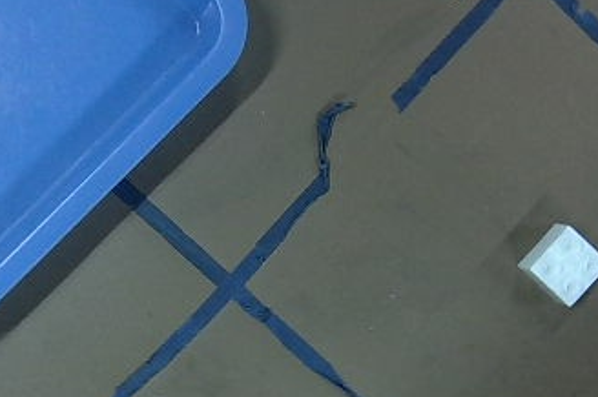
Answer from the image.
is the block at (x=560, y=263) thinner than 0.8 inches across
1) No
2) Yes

1)

